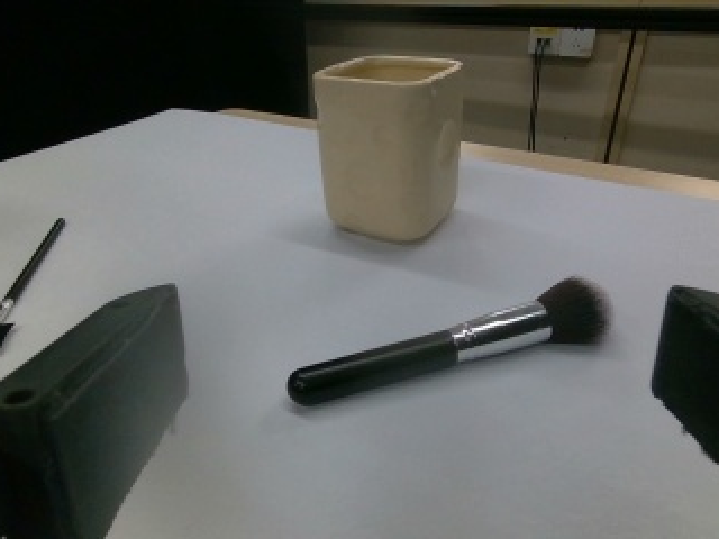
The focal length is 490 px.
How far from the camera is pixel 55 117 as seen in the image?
3.534ft

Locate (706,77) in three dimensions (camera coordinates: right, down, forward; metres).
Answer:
(0.860, -0.476, 1.173)

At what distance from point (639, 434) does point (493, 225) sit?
0.610 feet

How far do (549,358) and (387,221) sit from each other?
0.455 feet

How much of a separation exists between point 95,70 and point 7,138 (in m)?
0.243

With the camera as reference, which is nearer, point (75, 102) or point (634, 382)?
point (634, 382)

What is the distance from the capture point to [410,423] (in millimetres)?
210

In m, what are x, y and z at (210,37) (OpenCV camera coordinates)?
(-0.404, -0.631, 1.327)

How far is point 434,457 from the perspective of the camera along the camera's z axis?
0.195m

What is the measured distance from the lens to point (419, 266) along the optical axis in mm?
314

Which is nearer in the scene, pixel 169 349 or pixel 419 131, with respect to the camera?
pixel 169 349

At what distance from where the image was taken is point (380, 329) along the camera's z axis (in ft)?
0.864

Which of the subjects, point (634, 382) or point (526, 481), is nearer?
point (526, 481)

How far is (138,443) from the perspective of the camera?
0.251ft

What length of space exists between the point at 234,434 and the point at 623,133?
1.454 meters

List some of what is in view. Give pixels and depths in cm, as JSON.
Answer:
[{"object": "powder brush", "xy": [450, 342], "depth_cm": 23.0}, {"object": "cup", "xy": [387, 144], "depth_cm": 29.6}]

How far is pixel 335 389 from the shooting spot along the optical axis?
0.218m

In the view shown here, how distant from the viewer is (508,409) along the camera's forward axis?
212 mm
